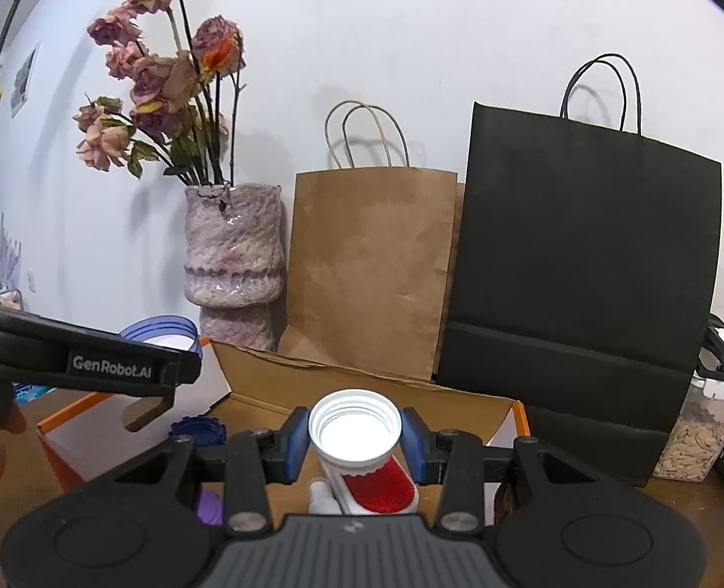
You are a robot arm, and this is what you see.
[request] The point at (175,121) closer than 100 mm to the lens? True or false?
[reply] False.
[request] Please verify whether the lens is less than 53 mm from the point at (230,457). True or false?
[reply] False.
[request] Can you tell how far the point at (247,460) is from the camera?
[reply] ~75 mm.
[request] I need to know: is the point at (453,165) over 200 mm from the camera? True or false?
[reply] True.
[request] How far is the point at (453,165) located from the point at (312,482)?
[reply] ~355 mm.
